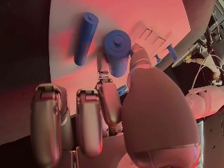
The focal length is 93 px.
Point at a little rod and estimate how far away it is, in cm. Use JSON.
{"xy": [85, 39], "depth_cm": 7.7}
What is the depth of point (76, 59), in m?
0.094
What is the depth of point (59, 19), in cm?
6.2
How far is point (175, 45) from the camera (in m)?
0.319
